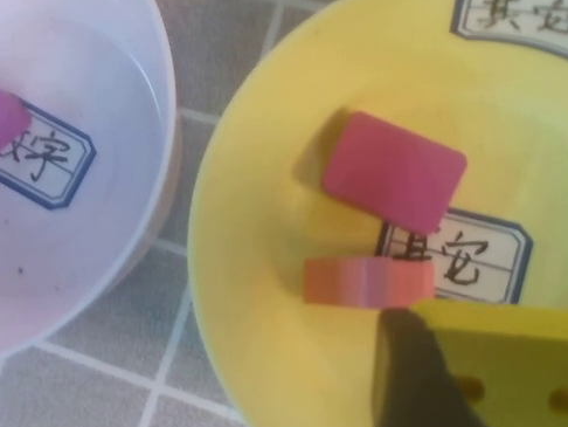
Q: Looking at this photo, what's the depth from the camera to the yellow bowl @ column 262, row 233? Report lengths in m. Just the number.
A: 0.190
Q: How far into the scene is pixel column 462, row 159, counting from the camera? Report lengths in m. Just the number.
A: 0.183
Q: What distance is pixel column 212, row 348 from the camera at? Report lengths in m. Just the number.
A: 0.153
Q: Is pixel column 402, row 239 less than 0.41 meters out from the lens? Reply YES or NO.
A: YES
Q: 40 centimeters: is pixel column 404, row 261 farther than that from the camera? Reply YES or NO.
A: NO
